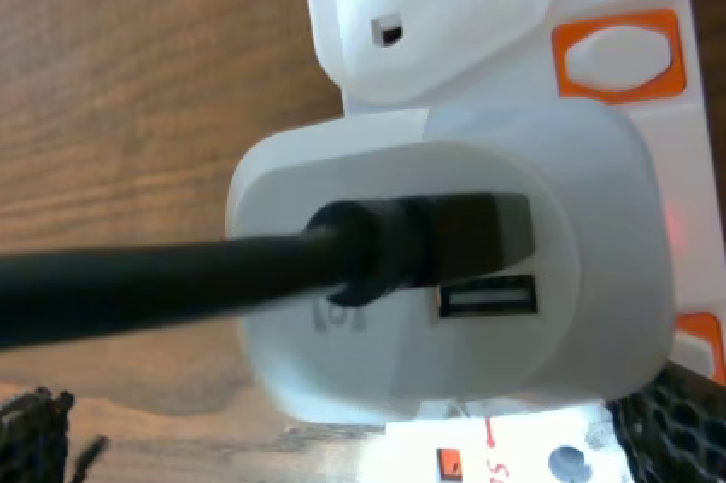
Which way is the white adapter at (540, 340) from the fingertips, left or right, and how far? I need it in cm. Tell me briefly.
Just about 2.9 cm to the right.
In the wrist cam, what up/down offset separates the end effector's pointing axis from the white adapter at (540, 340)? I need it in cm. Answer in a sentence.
That's 2.6 cm up, gripper frame.
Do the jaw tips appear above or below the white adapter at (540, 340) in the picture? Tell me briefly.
The jaw tips appear below the white adapter at (540, 340) in the picture.
